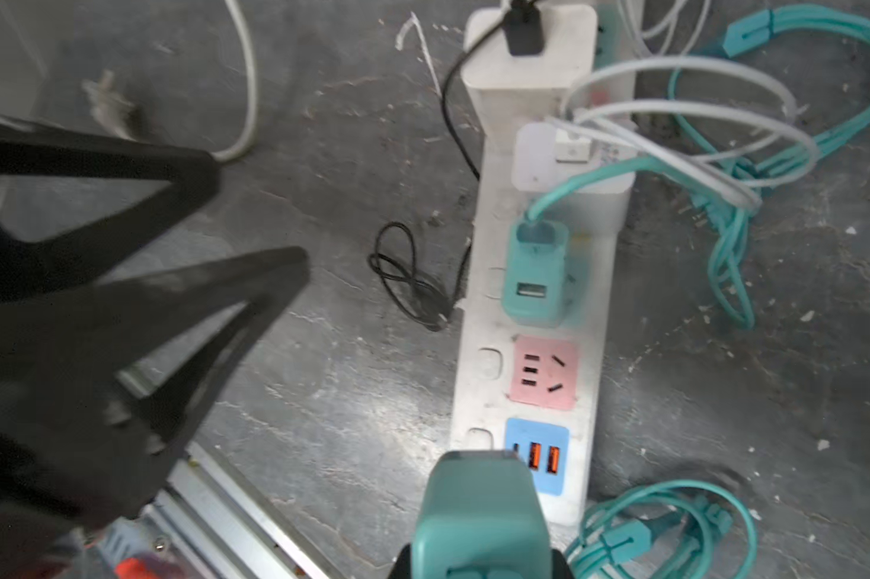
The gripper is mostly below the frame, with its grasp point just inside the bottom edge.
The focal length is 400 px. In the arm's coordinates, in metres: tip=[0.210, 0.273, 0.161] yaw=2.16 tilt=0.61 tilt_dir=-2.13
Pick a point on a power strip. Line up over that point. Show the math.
Power strip: at (531, 414)
Going straight down, the gripper lands at: (481, 565)
Offset right in the image ≈ -0.006 m (as if seen from straight overhead; perspective puts the point's pixel right of the landing spot)
Offset up in the image ≈ 0.022 m
Image right, in the arm's axes = (cos(yaw), sin(yaw)) = (cos(2.16), sin(2.16)) = (-0.556, 0.831)
Image up, in the arm's axes = (-sin(yaw), cos(yaw)) = (-0.831, -0.556)
Move = offset right * image right + offset up * image up = -0.006 * (-0.556, 0.831) + 0.022 * (-0.831, -0.556) = (-0.015, -0.017) m
Goal = tip + move = (0.210, 0.273) + (-0.015, -0.017) = (0.195, 0.256) m
Length of the move = sqrt((-0.015)^2 + (-0.017)^2) = 0.023 m
Already lined up (within 0.02 m)? 0.023 >= 0.02, so no
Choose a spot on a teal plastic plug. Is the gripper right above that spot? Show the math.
Teal plastic plug: at (531, 288)
Going straight down, the gripper lands at: (481, 565)
Offset right in the image ≈ 0.001 m
Offset up in the image ≈ 0.076 m
Image right, in the arm's axes = (cos(yaw), sin(yaw)) = (cos(2.16), sin(2.16)) = (-0.556, 0.831)
Image up, in the arm's axes = (-sin(yaw), cos(yaw)) = (-0.831, -0.556)
Move = offset right * image right + offset up * image up = 0.001 * (-0.556, 0.831) + 0.076 * (-0.831, -0.556) = (-0.064, -0.041) m
Goal = tip + move = (0.210, 0.273) + (-0.064, -0.041) = (0.146, 0.232) m
Length of the move = sqrt((-0.064)^2 + (-0.041)^2) = 0.076 m
Lined up (within 0.02 m)? 0.076 >= 0.02, so no
